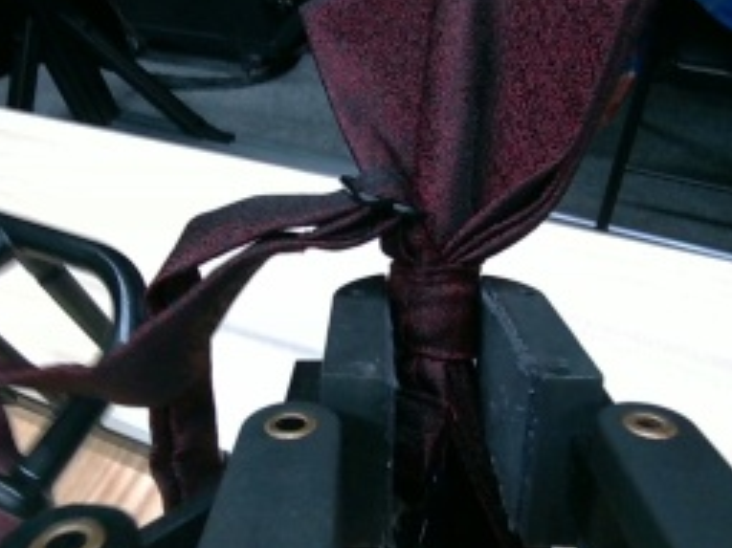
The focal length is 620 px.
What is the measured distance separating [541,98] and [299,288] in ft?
0.98

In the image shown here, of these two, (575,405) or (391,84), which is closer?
(575,405)

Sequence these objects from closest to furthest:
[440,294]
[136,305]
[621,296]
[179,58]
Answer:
[440,294], [136,305], [621,296], [179,58]

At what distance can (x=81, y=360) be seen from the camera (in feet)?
1.18

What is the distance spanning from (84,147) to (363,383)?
48.0 cm

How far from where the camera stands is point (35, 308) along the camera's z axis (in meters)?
0.39

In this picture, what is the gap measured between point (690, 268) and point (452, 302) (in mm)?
322

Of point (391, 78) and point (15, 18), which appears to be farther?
point (15, 18)

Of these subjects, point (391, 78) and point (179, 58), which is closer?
point (391, 78)

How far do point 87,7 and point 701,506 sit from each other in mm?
1662

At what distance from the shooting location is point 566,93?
0.09 meters

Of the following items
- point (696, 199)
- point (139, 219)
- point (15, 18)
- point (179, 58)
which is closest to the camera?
point (139, 219)

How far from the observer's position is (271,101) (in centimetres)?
158.4

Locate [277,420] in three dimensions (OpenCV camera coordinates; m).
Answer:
(-0.010, 0.017, 0.072)

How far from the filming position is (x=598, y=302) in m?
0.35

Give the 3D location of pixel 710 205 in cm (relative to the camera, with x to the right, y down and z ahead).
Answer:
(67.8, -13.5, 121.3)

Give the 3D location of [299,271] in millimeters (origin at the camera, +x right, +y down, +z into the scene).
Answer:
(-41, -2, 388)

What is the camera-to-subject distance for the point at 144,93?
1472 mm

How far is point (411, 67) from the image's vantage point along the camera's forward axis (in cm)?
9.6

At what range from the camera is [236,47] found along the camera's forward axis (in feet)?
5.27

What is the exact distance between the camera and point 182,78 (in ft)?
5.39

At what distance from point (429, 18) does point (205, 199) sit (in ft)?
1.21

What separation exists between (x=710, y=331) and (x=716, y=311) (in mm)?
16
